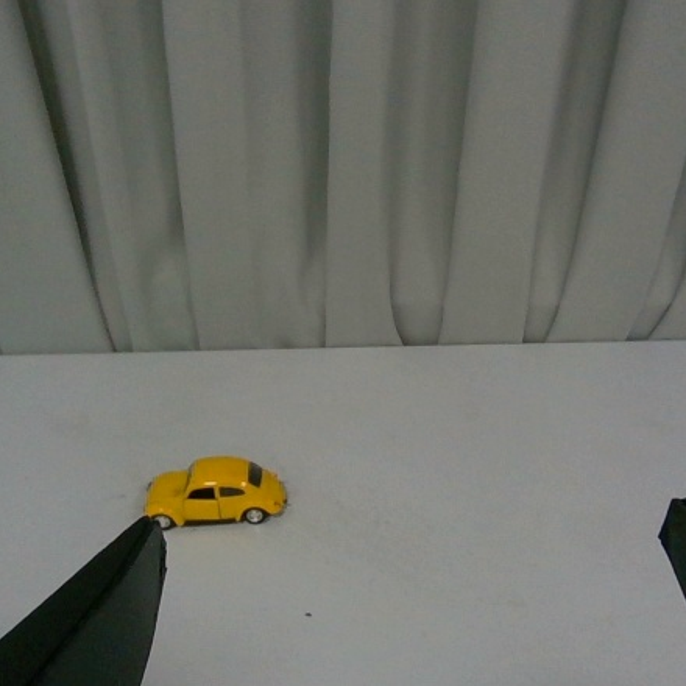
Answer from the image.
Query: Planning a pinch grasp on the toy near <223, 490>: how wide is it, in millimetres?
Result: ~46 mm.
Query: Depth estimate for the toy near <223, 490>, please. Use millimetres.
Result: ~438 mm.
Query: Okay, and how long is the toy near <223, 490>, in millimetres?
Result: ~99 mm.
